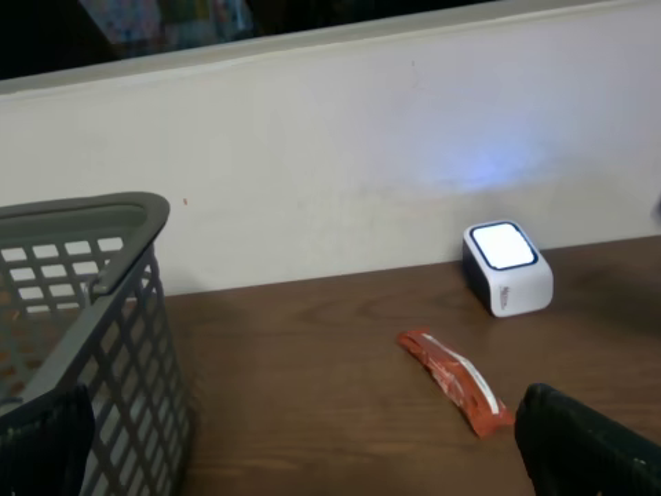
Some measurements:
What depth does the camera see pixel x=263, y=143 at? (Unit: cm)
64.0cm.
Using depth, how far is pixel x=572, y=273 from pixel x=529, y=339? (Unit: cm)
17.6cm.
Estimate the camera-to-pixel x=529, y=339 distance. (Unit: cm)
58.4cm.
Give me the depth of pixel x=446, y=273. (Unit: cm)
72.7cm.
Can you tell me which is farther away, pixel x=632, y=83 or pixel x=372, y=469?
Pixel x=632, y=83.
